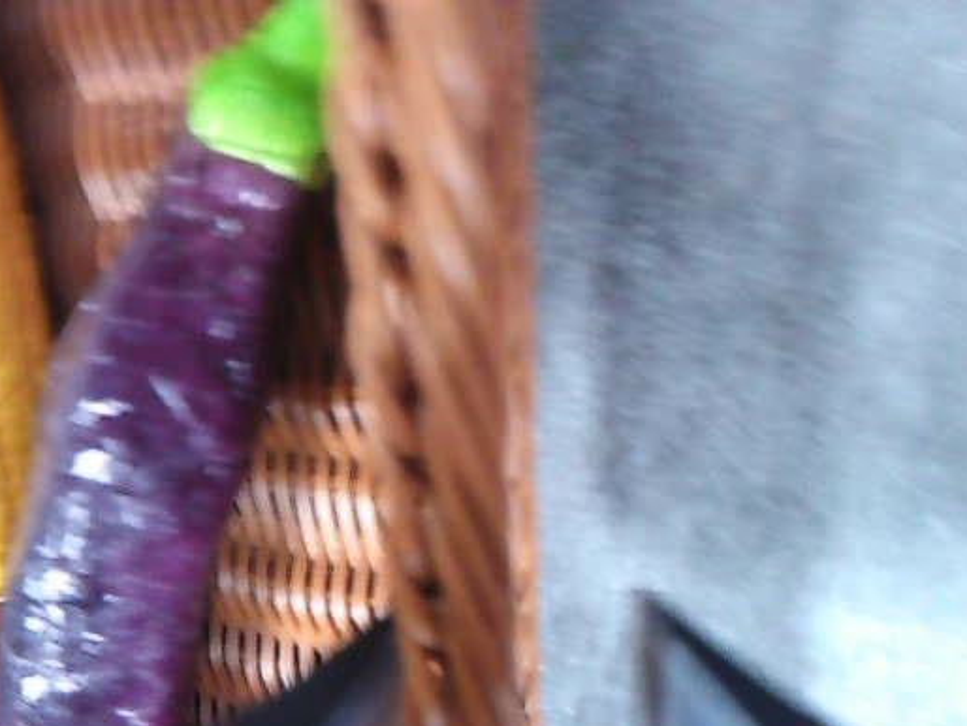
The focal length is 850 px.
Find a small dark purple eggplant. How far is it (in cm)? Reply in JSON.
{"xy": [140, 452], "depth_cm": 12.7}
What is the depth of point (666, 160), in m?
0.129
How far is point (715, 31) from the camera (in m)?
0.120
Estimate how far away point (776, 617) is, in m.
0.146
